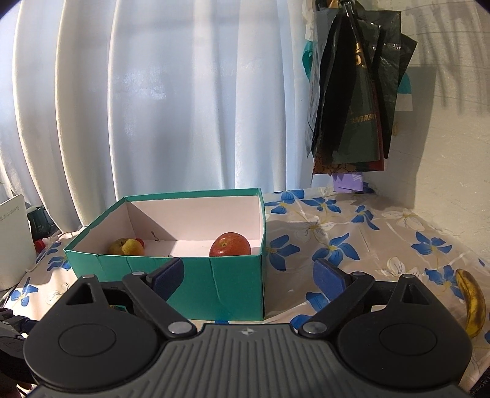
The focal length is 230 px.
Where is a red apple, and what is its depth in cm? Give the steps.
Pixel: (230, 245)
Edges: (212, 245), (249, 243)
Span in the image = sqrt((249 - 212)**2 + (245 - 243)**2) = 37 px
True span ~ 5.9 cm
Distance = focal length * true span / span in the image = 230 * 5.9 / 37 = 36.7 cm
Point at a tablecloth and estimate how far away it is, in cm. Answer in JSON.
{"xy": [367, 245], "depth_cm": 39.1}
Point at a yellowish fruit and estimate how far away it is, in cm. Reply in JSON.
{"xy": [127, 246], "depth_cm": 34.1}
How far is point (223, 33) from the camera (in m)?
0.462
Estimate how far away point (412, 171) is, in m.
0.464
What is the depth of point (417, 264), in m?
0.316
